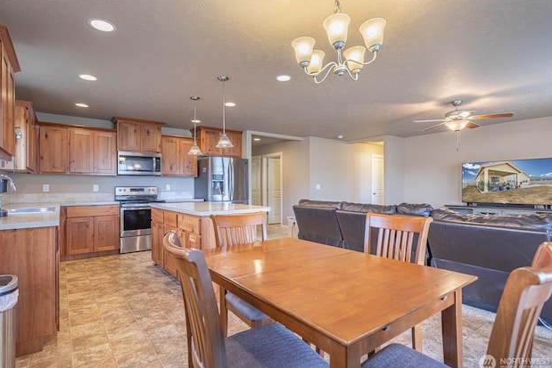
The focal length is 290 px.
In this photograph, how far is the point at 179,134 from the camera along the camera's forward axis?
601cm

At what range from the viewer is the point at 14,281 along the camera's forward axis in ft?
5.41

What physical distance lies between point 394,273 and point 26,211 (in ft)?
12.8

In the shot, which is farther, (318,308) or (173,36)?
(173,36)

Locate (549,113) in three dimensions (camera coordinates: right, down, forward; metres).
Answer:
(4.66, -1.20, 4.88)

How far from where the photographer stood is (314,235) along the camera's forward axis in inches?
159

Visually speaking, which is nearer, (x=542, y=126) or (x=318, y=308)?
(x=318, y=308)

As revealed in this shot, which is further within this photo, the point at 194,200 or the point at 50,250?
the point at 194,200

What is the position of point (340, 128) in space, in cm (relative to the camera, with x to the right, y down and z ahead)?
(135, -116, 599)

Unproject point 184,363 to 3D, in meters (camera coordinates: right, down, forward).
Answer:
(-0.59, 1.15, 1.82)

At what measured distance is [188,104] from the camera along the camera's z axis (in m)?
4.17

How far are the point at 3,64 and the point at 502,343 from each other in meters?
3.09

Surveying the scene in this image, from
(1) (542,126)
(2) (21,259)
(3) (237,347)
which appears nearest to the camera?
(3) (237,347)

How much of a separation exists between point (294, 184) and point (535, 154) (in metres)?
4.79

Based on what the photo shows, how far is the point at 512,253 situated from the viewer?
7.28 feet

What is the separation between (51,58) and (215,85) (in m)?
1.56

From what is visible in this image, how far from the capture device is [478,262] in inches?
96.4

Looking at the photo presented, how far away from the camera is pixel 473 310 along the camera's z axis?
8.42 feet

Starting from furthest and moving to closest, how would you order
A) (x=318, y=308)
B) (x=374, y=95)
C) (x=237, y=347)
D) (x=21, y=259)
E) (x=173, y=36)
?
(x=374, y=95) → (x=173, y=36) → (x=21, y=259) → (x=237, y=347) → (x=318, y=308)

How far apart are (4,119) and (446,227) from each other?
362 cm

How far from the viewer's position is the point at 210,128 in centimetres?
565

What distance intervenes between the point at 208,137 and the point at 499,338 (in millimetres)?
5433

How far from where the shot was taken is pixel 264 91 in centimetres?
365
